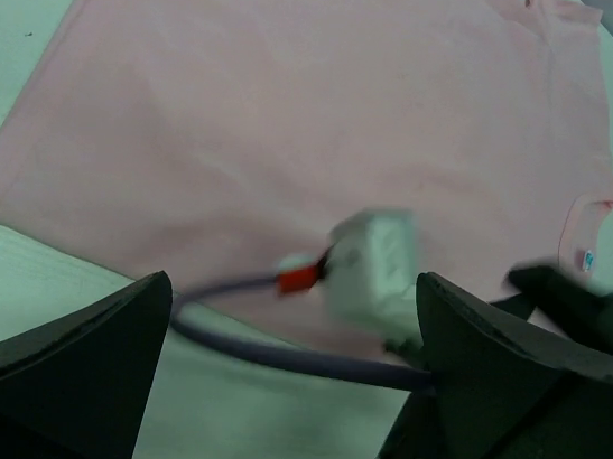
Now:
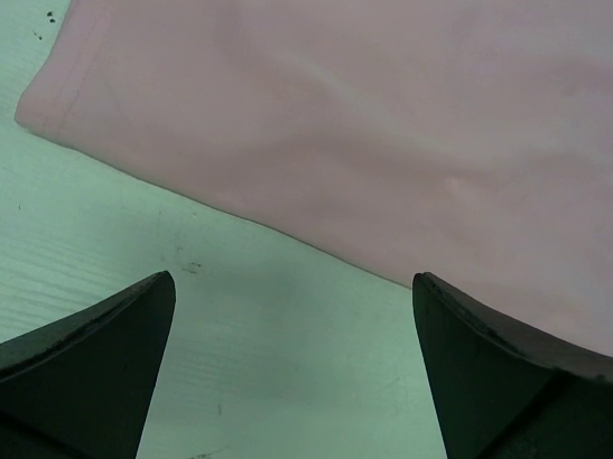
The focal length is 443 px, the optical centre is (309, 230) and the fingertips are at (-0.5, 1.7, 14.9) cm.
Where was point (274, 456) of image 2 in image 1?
out of view
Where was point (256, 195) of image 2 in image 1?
[174, 269]
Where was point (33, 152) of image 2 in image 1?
out of view
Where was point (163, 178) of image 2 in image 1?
[89, 253]
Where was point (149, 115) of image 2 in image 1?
[80, 199]
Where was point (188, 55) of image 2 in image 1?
[117, 151]
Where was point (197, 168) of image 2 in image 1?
[120, 245]
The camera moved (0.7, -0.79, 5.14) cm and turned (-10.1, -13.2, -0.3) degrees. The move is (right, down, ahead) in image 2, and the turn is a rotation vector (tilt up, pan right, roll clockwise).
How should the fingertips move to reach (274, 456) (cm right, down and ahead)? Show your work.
In image 1: out of view, so can't triangulate
Depth by eye ≈ 25.4 cm
Right of the camera = (x - centre x) · depth / focal length = (274 - 309) · 25.4 / 443 = -2.0 cm
Down from the camera = (y - centre y) · depth / focal length = (456 - 230) · 25.4 / 443 = 13.0 cm
Offset = (right, down, depth) - fingertips = (-2.0, 13.0, 25.4) - (-0.5, 1.7, 14.9) = (-1.5, 11.3, 10.5) cm
Between the fingers? no
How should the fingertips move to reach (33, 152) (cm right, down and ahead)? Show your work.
In image 1: out of view, so can't triangulate
Depth by eye ≈ 20.4 cm
Right of the camera ≈ -12.9 cm
Down from the camera ≈ -3.6 cm
Offset = (right, down, depth) - fingertips = (-12.9, -3.6, 20.4) - (-0.5, 1.7, 14.9) = (-12.4, -5.3, 5.5) cm
Between the fingers? no
